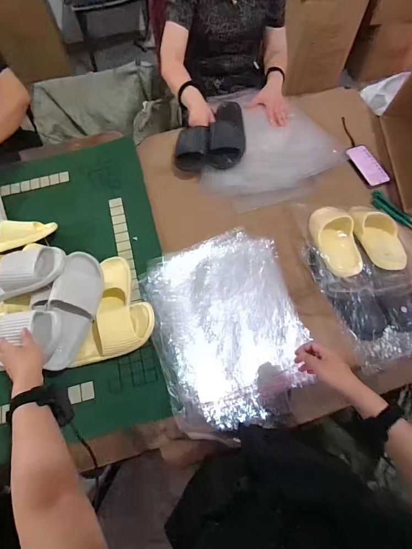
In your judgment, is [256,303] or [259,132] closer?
[256,303]

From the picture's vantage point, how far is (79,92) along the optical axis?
108.7 centimetres

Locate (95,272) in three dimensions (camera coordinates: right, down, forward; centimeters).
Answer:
(-25.8, -0.4, 71.7)

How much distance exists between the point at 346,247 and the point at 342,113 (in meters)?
0.556

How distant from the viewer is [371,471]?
0.513 m

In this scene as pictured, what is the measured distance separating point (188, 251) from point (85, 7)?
1751 mm

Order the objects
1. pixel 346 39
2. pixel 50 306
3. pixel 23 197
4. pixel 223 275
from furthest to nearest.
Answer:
pixel 346 39
pixel 23 197
pixel 223 275
pixel 50 306

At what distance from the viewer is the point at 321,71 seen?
172.9cm

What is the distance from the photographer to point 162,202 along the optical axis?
1001mm

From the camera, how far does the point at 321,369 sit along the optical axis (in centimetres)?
53.8

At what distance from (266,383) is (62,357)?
18.18 inches

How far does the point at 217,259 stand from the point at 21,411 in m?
0.537

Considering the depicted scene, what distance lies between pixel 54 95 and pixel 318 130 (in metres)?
0.897

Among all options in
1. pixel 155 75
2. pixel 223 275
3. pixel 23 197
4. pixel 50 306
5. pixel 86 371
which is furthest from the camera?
pixel 155 75

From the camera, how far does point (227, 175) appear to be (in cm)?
92.1

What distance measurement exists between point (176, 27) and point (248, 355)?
3.303 feet

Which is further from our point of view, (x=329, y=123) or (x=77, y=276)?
(x=329, y=123)

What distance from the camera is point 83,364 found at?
27.42 inches

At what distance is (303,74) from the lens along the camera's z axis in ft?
5.815

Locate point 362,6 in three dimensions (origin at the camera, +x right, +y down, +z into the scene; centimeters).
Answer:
(75.0, -128.7, 147.9)

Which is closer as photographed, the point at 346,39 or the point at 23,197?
the point at 23,197

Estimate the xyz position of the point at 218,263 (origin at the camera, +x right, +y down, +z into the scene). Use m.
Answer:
(0.033, -0.029, 0.822)

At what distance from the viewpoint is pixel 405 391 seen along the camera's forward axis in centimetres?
74.6
